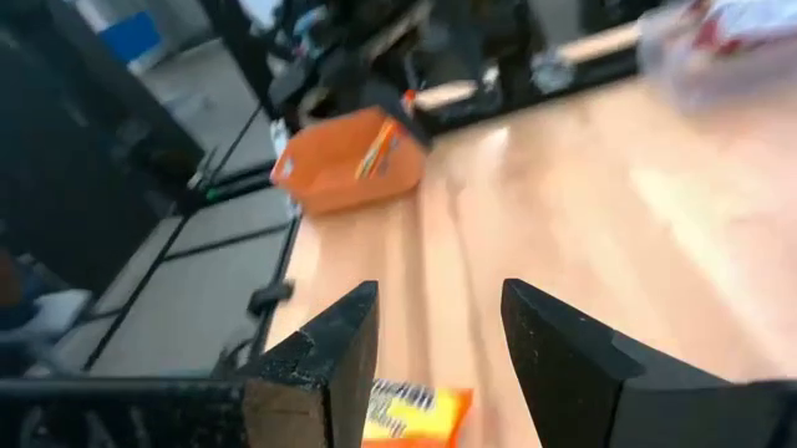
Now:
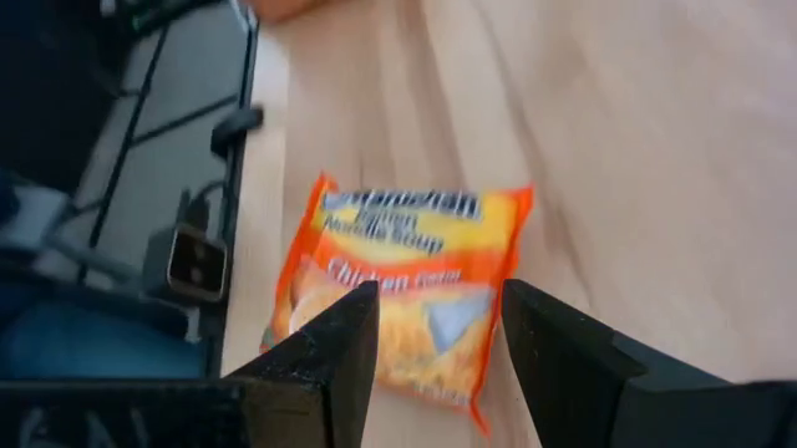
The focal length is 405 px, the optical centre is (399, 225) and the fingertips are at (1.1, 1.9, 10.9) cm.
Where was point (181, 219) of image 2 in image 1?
[216, 372]
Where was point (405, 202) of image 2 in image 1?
[383, 389]
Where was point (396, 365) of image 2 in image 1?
out of view
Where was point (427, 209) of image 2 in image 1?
[398, 398]
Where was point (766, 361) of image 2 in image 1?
out of view
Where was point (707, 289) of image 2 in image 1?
out of view
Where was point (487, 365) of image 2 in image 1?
out of view
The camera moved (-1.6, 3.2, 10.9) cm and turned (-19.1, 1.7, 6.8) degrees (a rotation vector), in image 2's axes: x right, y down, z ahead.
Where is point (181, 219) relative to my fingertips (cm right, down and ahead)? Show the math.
Match in image 1: (216, 372)
Lens distortion: small
Without the rotation = (216, 372) rotated by (19.1, -1.7, -6.8) degrees = (224, 252)
Parallax in x = 224 − 181 = 43 px
Pixels from centre = 224 − 399 = -175 px
Depth = (focal length × move right − pixels from centre × move ahead) ÷ parallax = (405 × (-1.6) − (-175) × 10.9) ÷ 43 = (-648 − (-1907.5)) ÷ 43 = 1259.5 ÷ 43 = 29.3 cm
Right of the camera ≈ -16.0 cm
Down from the camera ≈ -0.4 cm
Offset = (right, down, depth) − fingertips = (-16.0, -0.4, 29.3) − (1.1, 1.9, 10.9) = (-17.1, -2.3, 18.4) cm
If I closed now, would that point be between the fingertips? no
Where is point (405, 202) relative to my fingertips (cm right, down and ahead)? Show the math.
Match in image 1: (383, 389)
Lens distortion: small
Without the rotation = (383, 389) rotated by (19.1, -1.7, -6.8) degrees = (383, 248)
Parallax in y = 248 − 202 = 46 px
Pixels from centre = 248 − 225 = 23 px
Depth = (focal length × move down − pixels from centre × move ahead) ÷ parallax = (405 × 3.2 − 23 × 10.9) ÷ 46 = (1296 − 250.7) ÷ 46 = 1045.3 ÷ 46 = 22.7 cm
Right of the camera = (x − centre x) × depth ÷ focal length = (405 − 399) × 22.7 ÷ 405 = 0.3 cm
Down from the camera = (y − centre y) × depth ÷ focal length = (202 − 225) × 22.7 ÷ 405 = -1.3 cm
Offset = (right, down, depth) − fingertips = (0.3, -1.3, 22.7) − (1.1, 1.9, 10.9) = (-0.8, -3.2, 11.8) cm
If I closed now, would that point be between the fingertips? no
